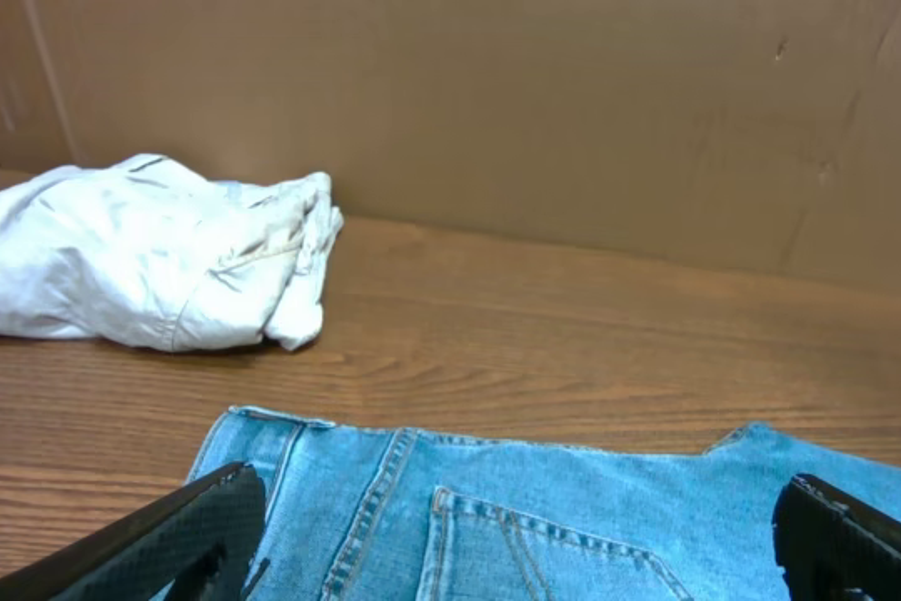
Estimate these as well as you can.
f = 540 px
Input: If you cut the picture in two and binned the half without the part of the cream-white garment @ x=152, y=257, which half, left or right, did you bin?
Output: right
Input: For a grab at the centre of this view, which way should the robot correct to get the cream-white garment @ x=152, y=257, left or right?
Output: left
